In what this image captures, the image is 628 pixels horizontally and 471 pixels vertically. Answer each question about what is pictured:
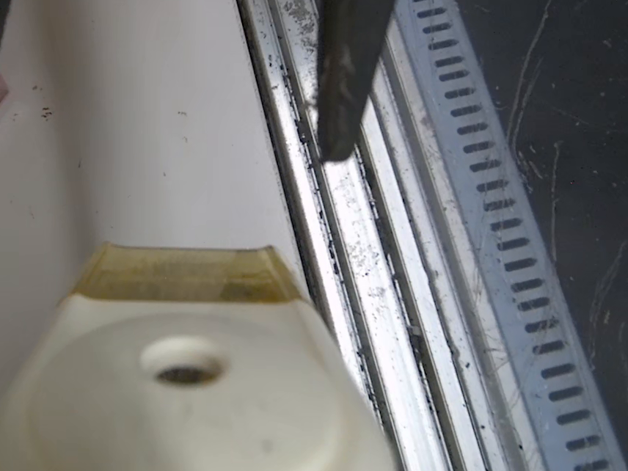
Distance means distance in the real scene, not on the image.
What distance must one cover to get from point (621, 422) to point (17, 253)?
340 millimetres

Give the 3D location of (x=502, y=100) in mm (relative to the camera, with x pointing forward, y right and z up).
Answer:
(334, 107, 78)

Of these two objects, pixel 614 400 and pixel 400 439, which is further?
pixel 614 400

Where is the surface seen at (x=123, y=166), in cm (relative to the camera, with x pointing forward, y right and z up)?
(28.3, -11.7, 3.9)

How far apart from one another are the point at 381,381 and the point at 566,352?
10.0 centimetres

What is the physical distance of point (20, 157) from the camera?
27.0 cm

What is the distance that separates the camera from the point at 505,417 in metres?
0.304

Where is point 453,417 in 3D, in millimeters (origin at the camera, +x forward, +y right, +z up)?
(299, 68, -90)

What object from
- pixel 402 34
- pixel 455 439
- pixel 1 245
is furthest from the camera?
pixel 402 34

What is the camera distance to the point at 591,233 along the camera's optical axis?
12.98 inches

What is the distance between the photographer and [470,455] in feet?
0.978

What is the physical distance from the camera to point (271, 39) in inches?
12.40

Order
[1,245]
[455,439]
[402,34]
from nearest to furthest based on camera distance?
1. [1,245]
2. [455,439]
3. [402,34]

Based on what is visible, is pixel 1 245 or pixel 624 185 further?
pixel 624 185

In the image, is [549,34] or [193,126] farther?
[549,34]

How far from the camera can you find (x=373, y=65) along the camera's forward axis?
85 millimetres

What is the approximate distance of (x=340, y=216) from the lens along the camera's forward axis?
305 mm

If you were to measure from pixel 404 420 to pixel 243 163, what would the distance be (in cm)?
16.0

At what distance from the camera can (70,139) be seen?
0.278 meters

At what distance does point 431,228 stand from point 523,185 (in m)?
0.059

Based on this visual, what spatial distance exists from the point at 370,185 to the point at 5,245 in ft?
0.732

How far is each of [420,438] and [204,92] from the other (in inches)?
8.71

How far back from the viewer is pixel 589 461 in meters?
0.309
